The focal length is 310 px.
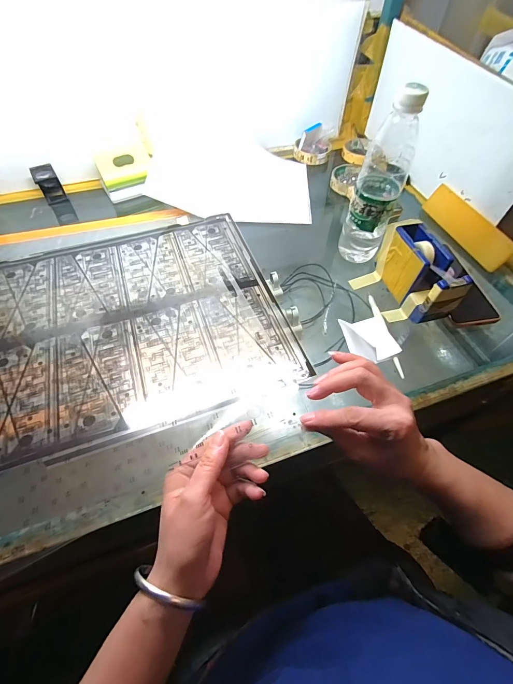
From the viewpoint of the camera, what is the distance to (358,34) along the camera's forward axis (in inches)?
24.37

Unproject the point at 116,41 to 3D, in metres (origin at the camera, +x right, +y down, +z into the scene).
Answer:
(-0.274, -0.587, 0.607)

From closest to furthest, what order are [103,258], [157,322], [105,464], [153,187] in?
[105,464]
[157,322]
[103,258]
[153,187]

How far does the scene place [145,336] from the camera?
1.390 feet

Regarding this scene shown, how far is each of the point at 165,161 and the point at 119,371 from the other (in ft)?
1.56

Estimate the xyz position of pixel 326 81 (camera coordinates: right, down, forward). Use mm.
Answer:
(148, -550, 655)

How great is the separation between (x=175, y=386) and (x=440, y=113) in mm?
652

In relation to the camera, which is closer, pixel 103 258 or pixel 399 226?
pixel 399 226

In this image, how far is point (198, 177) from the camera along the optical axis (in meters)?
0.66

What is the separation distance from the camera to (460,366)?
61.3 cm

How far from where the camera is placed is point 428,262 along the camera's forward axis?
0.40 metres

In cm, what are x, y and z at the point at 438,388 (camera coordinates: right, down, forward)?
(23.1, 6.0, 39.5)

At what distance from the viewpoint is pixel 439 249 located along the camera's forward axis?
0.41 metres

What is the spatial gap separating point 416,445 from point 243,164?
64.5 centimetres

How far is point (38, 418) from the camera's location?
35.7cm

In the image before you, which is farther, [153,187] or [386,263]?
[153,187]

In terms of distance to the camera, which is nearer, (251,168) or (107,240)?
(107,240)

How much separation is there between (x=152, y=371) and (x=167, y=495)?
0.17m

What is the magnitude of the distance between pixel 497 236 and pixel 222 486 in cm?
55.5

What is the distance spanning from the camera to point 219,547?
0.27 meters

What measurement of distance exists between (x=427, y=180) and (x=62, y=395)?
2.403ft

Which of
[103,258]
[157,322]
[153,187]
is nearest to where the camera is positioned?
[157,322]

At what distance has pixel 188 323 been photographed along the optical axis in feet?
1.43
